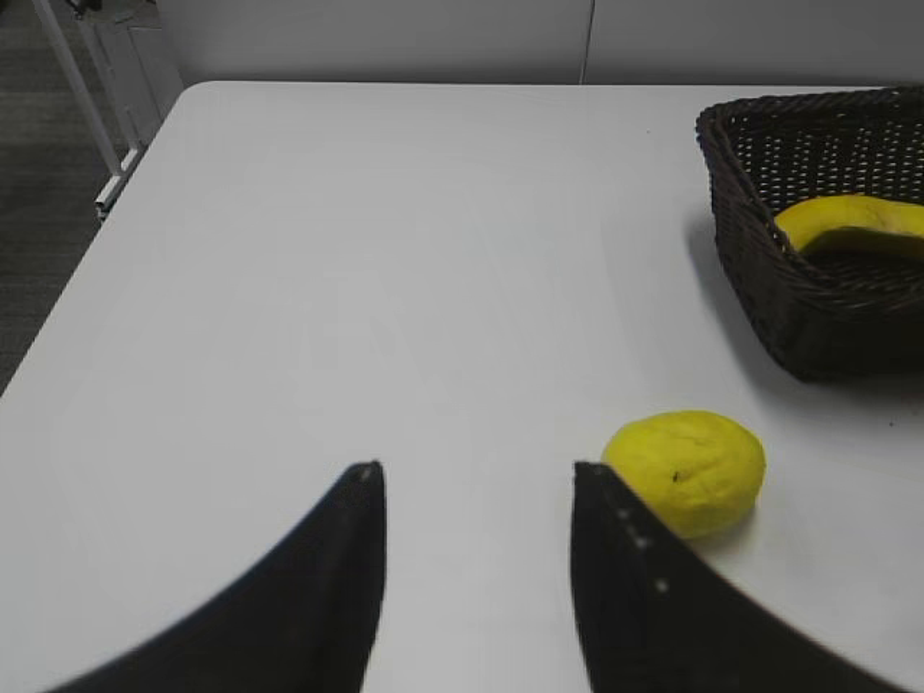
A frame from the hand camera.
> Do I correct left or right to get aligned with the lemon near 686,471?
Going by the photo, right.
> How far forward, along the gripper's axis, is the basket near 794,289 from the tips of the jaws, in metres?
That'd be 0.275 m.
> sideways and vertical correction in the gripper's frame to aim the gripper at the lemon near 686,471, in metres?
The alignment correction needed for the lemon near 686,471 in the gripper frame is 0.108 m to the right and 0.121 m down.
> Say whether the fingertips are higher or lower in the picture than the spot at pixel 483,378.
The fingertips are lower in the picture.
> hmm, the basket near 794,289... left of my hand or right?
Right, as far as I can tell.
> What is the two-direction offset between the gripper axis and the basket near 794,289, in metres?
It's 0.177 m to the right and 0.046 m down in the gripper's frame.
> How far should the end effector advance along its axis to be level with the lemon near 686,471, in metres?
Around 0.210 m to go.
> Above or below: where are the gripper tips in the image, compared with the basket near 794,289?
The gripper tips appear below the basket near 794,289 in the image.
